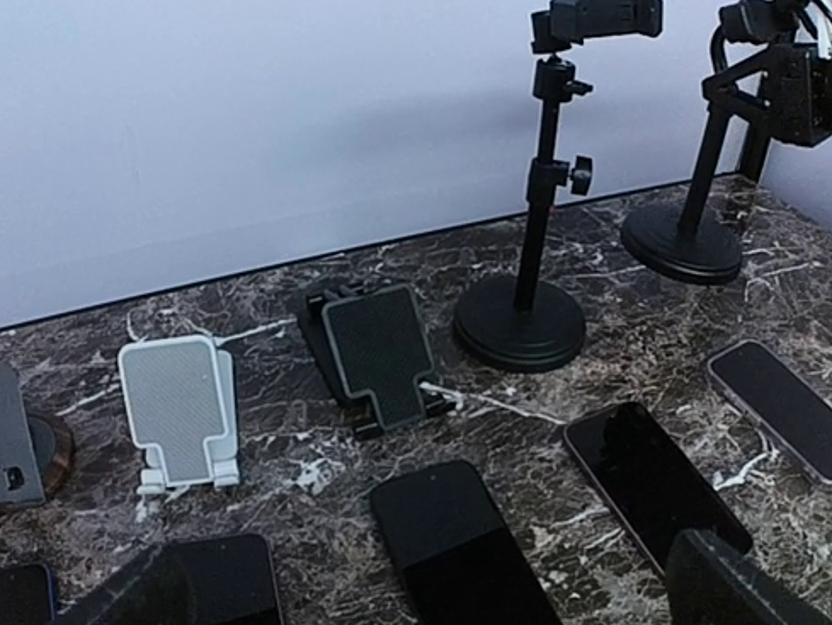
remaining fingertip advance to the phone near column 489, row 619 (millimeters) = 113
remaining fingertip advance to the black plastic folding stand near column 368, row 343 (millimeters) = 277
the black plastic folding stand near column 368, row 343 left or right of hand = left
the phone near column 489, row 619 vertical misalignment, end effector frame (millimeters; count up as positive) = -199
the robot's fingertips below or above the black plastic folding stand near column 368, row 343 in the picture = below
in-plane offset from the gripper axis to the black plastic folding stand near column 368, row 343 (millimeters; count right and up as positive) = [-39, -120]
